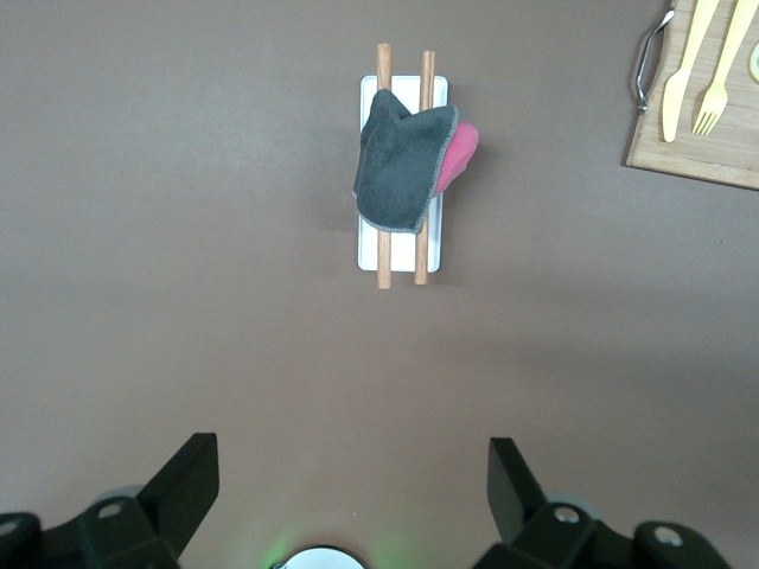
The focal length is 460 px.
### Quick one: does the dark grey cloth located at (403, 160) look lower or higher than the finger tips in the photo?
Higher.

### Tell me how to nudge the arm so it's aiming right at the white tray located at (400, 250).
31 millimetres to the right; 74 millimetres up.

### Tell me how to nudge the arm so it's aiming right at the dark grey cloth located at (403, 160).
30 millimetres to the right; 163 millimetres up.

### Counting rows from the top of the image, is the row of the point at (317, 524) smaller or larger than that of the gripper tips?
Larger.

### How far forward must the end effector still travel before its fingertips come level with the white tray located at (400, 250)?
Around 426 millimetres.

